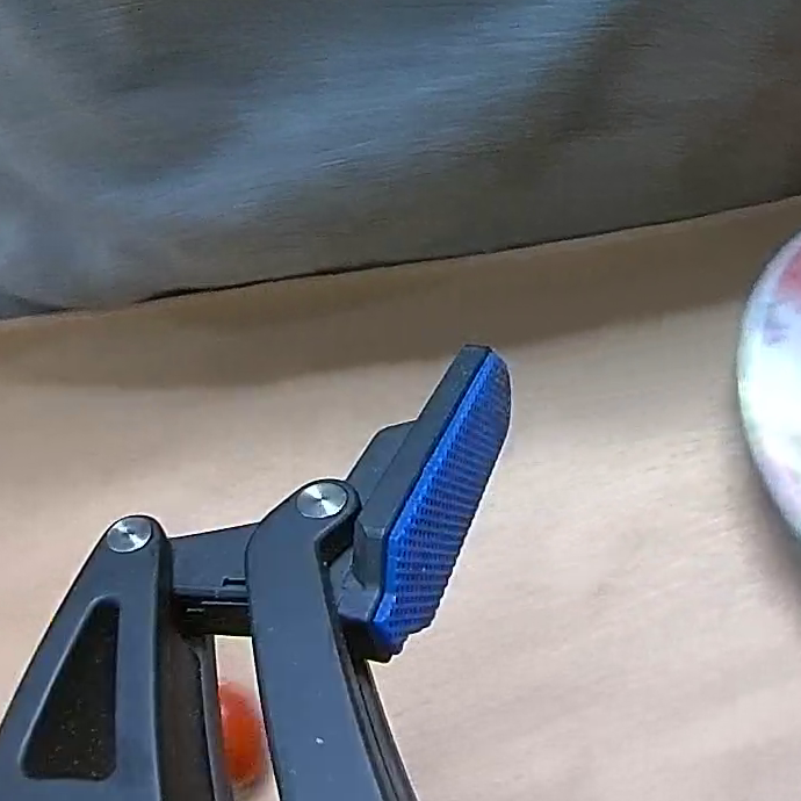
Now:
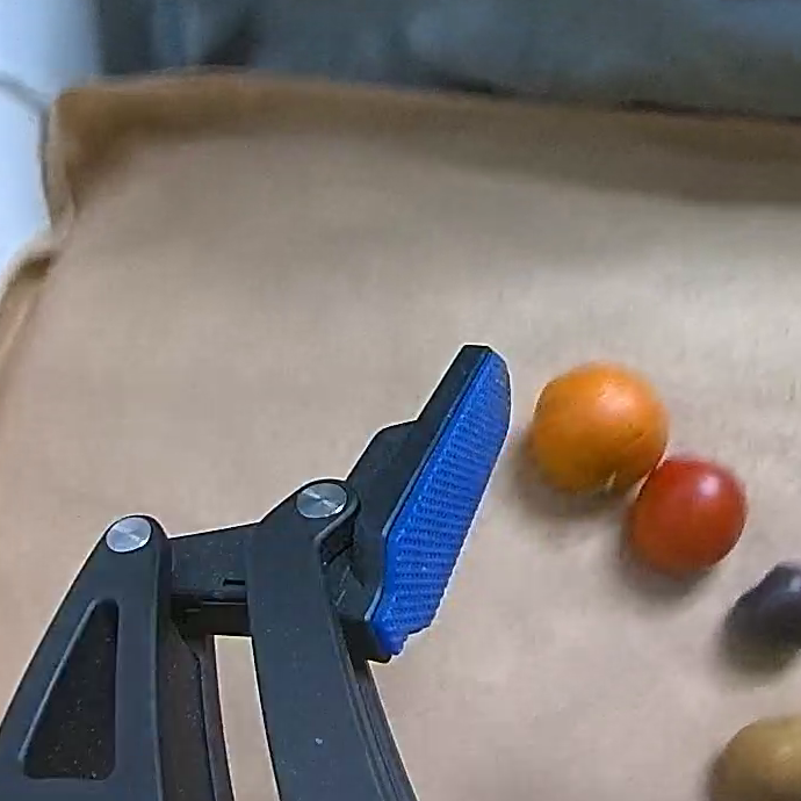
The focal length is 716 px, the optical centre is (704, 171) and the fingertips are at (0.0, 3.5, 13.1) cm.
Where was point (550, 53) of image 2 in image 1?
[67, 266]
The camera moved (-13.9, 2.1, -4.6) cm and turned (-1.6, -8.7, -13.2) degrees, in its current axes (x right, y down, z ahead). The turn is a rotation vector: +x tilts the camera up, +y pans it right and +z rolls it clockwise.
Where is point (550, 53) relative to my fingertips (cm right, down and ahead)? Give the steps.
Same point in image 1: (67, 266)
Lens distortion: too large to triangulate
Depth by eye ≈ 25.0 cm
Right of the camera = (x - centre x) * depth / focal length = (550 - 704) * 25.0 / 716 = -5.4 cm
Down from the camera = (y - centre y) * depth / focal length = (53 - 171) * 25.0 / 716 = -4.1 cm
Offset = (right, down, depth) - fingertips = (-5.4, -4.1, 25.0) - (0.0, 3.5, 13.1) = (-5.4, -7.6, 11.9) cm
Between the fingers? no
